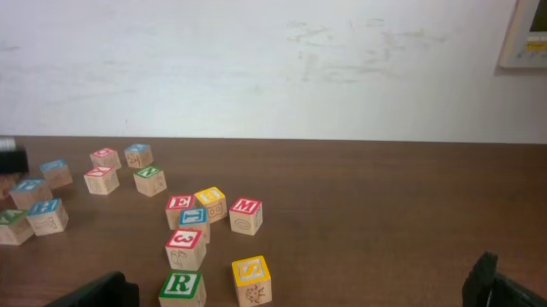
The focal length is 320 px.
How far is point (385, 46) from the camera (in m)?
0.532
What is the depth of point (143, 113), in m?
0.624
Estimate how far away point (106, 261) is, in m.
0.343
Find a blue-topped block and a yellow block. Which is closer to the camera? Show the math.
Blue-topped block: pixel (44, 206), depth ≈ 37.9 cm
Yellow block: pixel (250, 270), depth ≈ 28.9 cm
Depths: 28.9 < 37.9
Closer: yellow block
